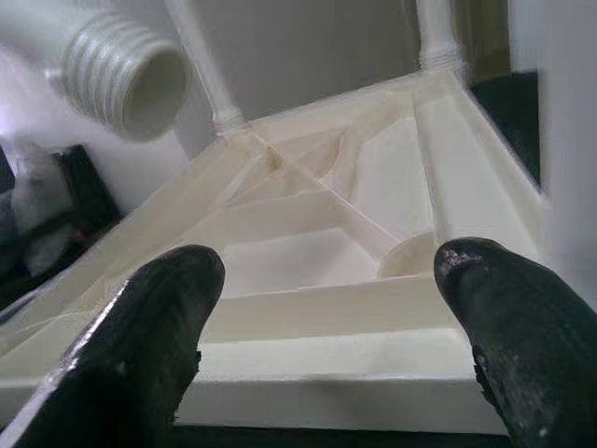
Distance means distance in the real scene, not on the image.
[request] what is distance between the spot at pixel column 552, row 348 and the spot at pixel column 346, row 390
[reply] 0.076 metres.
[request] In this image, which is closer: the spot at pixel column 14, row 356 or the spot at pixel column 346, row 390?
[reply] The spot at pixel column 346, row 390.
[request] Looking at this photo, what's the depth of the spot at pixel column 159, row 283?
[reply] 0.073 metres.
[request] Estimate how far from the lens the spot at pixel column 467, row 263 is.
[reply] 0.086 metres.
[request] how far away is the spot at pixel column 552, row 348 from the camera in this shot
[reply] 0.061 metres.
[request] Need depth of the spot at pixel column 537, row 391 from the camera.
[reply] 0.061 metres.
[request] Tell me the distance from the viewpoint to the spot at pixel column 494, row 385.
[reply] 0.074 metres.
